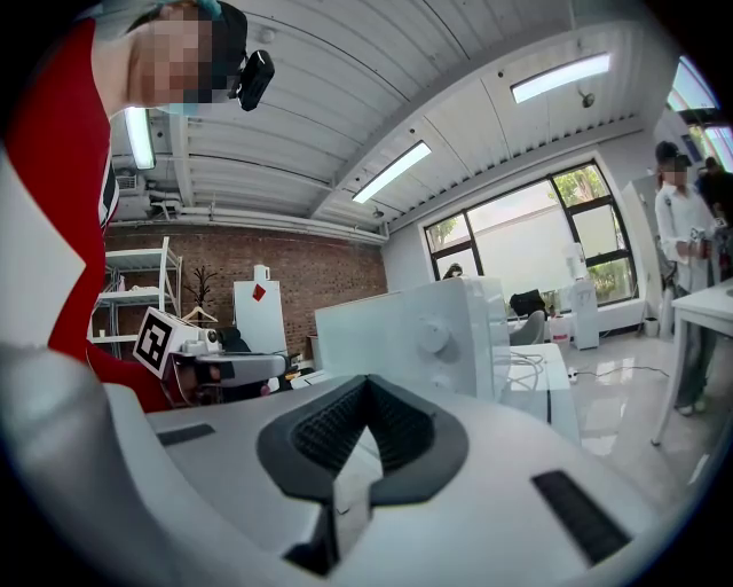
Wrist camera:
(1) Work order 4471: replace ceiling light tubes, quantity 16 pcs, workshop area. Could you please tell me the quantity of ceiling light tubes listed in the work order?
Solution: 16 pcs
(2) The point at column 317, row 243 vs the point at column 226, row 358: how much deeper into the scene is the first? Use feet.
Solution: Roughly 9.6 ft
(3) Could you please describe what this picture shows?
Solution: A fisheye view from a gripper shows a bright room with a brick wall, white furniture and a large window, with a person in red wearing head-mounted gear close by on the left and other people further back.
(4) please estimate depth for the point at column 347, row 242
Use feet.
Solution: Roughly 11.5 ft
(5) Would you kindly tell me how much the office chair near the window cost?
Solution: I'm sorry, but the photo doesn't show what the chair cost, so I can't tell.
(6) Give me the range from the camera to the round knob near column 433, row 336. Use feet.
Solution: Roughly 0.7 ft
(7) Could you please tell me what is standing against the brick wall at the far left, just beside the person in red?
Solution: It is a white shelving unit with several open shelves.
